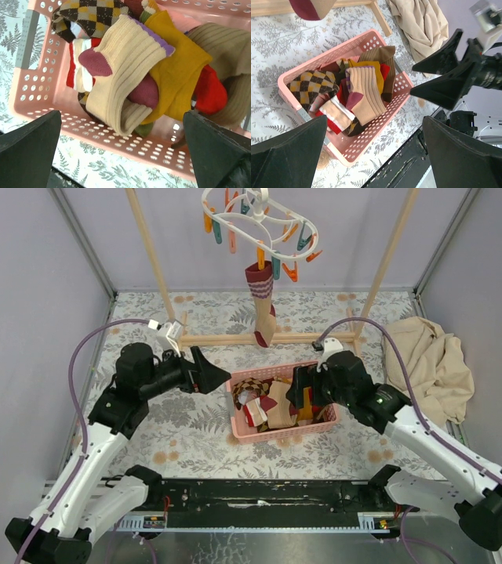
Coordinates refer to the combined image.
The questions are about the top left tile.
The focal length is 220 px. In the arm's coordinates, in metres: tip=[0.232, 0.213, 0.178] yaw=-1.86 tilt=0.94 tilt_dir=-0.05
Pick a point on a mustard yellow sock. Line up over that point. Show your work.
Mustard yellow sock: at (181, 66)
Where the gripper would land: (155, 106)
Offset right in the image ≈ 0.035 m
Offset up in the image ≈ 0.045 m
Image right, in the arm's axes = (cos(yaw), sin(yaw)) = (cos(-1.86), sin(-1.86)) = (-0.285, -0.958)
Image up, in the arm's axes = (-sin(yaw), cos(yaw)) = (0.958, -0.285)
Move = offset right · image right + offset up · image up = 0.035 · (-0.285, -0.958) + 0.045 · (0.958, -0.285) = (0.033, -0.046) m
New position = tip + move = (0.232, 0.213) + (0.033, -0.046) = (0.265, 0.167) m
Length of the move = √(0.033² + (-0.046)²) = 0.057 m
Lined up to begin with (within 0.02 m)? 0.057 ≥ 0.02, so no
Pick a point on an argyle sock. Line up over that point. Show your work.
Argyle sock: at (92, 9)
Where the gripper would land: (155, 106)
Offset right in the image ≈ -0.074 m
Offset up in the image ≈ 0.124 m
Image right, in the arm's axes = (cos(yaw), sin(yaw)) = (cos(-1.86), sin(-1.86)) = (-0.285, -0.958)
Image up, in the arm's axes = (-sin(yaw), cos(yaw)) = (0.958, -0.285)
Move = offset right · image right + offset up · image up = -0.074 · (-0.285, -0.958) + 0.124 · (0.958, -0.285) = (0.140, 0.036) m
New position = tip + move = (0.232, 0.213) + (0.140, 0.036) = (0.372, 0.249) m
Length of the move = √(0.140² + 0.036²) = 0.145 m
Lined up to begin with (within 0.02 m)? 0.145 ≥ 0.02, so no
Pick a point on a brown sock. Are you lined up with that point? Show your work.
Brown sock: at (233, 61)
Where the gripper would land: (155, 106)
Offset right in the image ≈ 0.089 m
Offset up in the image ≈ 0.049 m
Image right, in the arm's axes = (cos(yaw), sin(yaw)) = (cos(-1.86), sin(-1.86)) = (-0.285, -0.958)
Image up, in the arm's axes = (-sin(yaw), cos(yaw)) = (0.958, -0.285)
Move = offset right · image right + offset up · image up = 0.089 · (-0.285, -0.958) + 0.049 · (0.958, -0.285) = (0.022, -0.099) m
New position = tip + move = (0.232, 0.213) + (0.022, -0.099) = (0.254, 0.114) m
Length of the move = √(0.022² + (-0.099)²) = 0.101 m
Lined up (within 0.02 m)? 0.101 ≥ 0.02, so no
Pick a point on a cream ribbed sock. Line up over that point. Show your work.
Cream ribbed sock: at (128, 56)
Where the gripper would land: (155, 106)
Offset right in the image ≈ -0.021 m
Offset up in the image ≈ 0.057 m
Image right, in the arm's axes = (cos(yaw), sin(yaw)) = (cos(-1.86), sin(-1.86)) = (-0.285, -0.958)
Image up, in the arm's axes = (-sin(yaw), cos(yaw)) = (0.958, -0.285)
Move = offset right · image right + offset up · image up = -0.021 · (-0.285, -0.958) + 0.057 · (0.958, -0.285) = (0.061, 0.004) m
New position = tip + move = (0.232, 0.213) + (0.061, 0.004) = (0.293, 0.217) m
Length of the move = √(0.061² + 0.004²) = 0.061 m
Lined up to begin with (within 0.02 m)? 0.061 ≥ 0.02, so no
